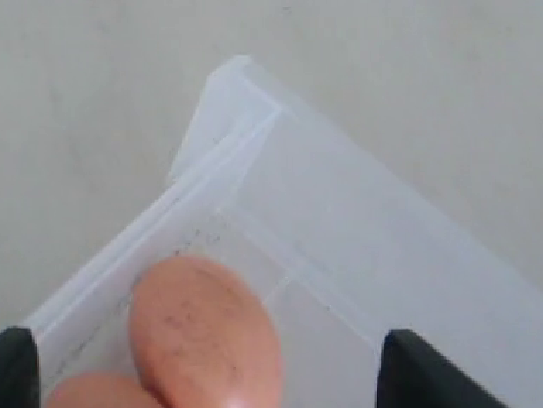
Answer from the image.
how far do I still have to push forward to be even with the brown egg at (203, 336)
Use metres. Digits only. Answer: 0.066
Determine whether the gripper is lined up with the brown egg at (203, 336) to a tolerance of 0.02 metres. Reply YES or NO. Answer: NO
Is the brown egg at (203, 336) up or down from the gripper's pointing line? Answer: down
